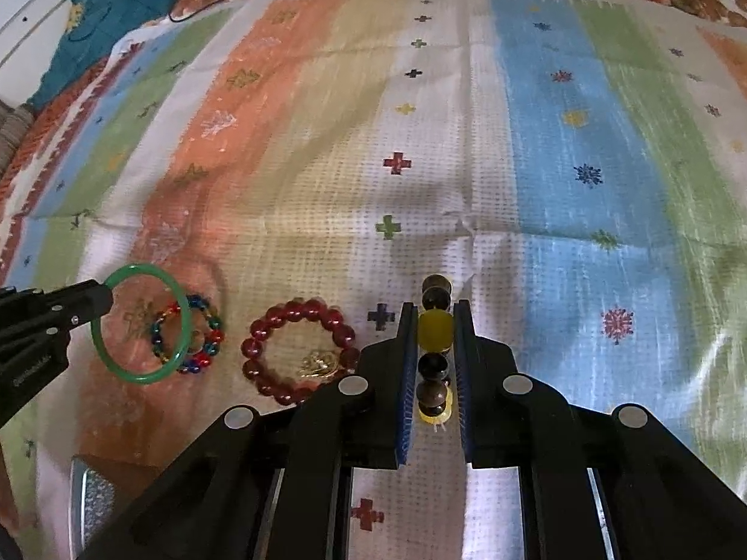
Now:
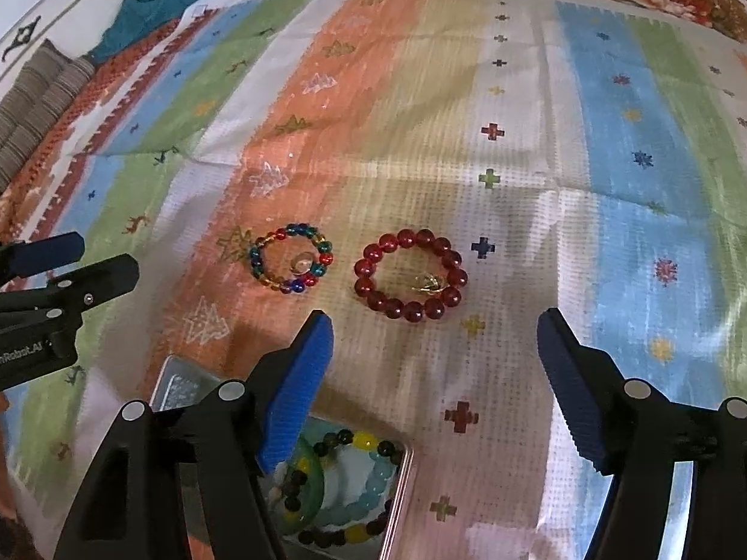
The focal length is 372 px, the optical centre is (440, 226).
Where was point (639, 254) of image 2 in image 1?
[581, 308]
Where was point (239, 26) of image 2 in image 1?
[157, 61]
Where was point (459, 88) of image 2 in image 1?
[363, 111]
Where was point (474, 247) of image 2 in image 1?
[371, 317]
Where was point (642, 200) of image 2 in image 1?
[587, 232]
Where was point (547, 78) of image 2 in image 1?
[470, 85]
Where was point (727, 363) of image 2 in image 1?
[700, 422]
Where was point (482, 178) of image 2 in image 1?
[379, 227]
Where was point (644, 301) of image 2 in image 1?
[589, 366]
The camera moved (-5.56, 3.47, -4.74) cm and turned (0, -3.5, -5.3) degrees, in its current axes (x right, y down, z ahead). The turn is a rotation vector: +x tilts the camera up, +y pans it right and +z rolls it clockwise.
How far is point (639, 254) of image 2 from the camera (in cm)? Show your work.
Same point in image 1: (581, 308)
Lens distortion: too large to triangulate
Depth ≈ 24.4 cm
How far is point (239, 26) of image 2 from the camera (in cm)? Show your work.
Same point in image 1: (157, 61)
Lens distortion: too large to triangulate
Depth ≈ 47.0 cm
